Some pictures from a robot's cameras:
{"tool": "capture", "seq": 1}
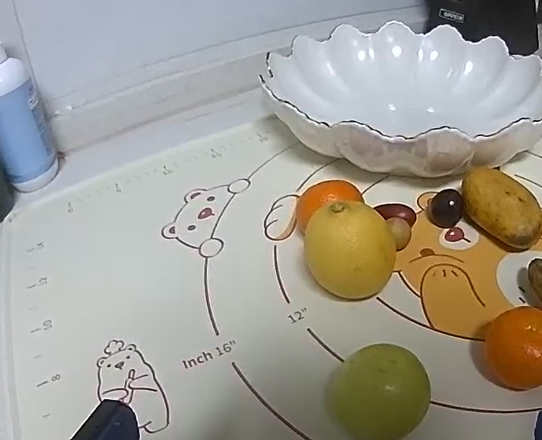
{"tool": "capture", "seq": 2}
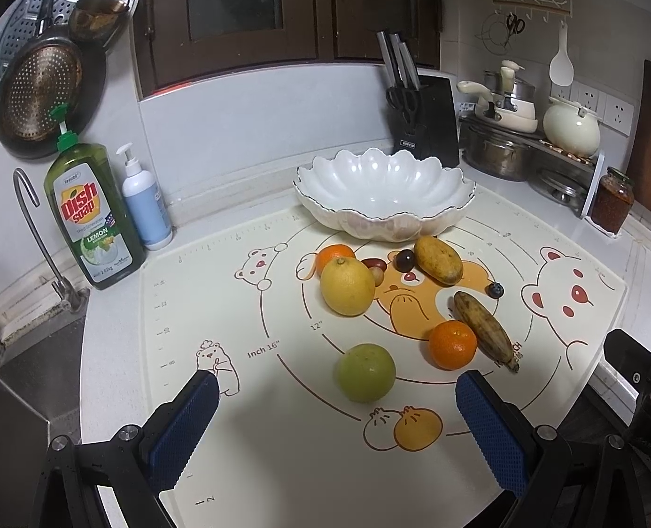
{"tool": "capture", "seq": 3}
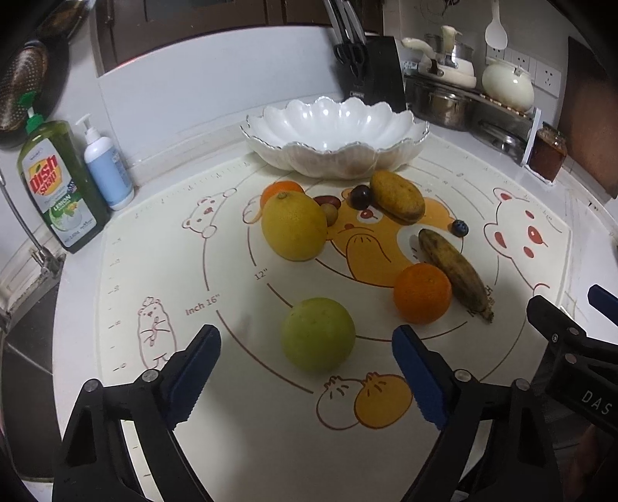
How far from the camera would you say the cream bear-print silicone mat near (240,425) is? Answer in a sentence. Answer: Its depth is about 128 millimeters.
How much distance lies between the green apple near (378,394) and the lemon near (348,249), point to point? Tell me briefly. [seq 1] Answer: Straight line: 87 millimeters.
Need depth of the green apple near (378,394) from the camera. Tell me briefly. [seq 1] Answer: Roughly 205 millimeters.
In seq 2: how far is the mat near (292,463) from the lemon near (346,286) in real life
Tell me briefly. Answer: Roughly 162 millimeters.
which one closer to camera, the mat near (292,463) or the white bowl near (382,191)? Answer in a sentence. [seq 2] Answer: Pretty sure it's the mat.
